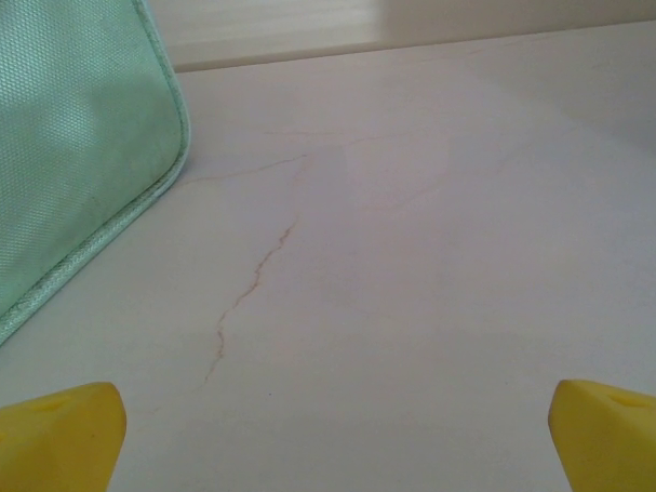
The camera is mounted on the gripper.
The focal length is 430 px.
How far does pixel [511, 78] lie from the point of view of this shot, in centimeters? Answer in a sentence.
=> Measured from the camera, pixel [511, 78] is 32.3cm away.
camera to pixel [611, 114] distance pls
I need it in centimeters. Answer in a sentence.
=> The camera is separated from pixel [611, 114] by 27.1cm.
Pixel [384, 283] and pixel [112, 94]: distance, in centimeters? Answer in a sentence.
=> The distance of pixel [384, 283] from pixel [112, 94] is about 17.1cm.
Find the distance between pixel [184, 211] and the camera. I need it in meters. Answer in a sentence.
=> Relative to the camera, pixel [184, 211] sits at a depth of 0.262m.
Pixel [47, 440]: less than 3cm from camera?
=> no
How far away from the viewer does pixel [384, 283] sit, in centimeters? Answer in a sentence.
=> From the lens, pixel [384, 283] is about 20.3cm away.
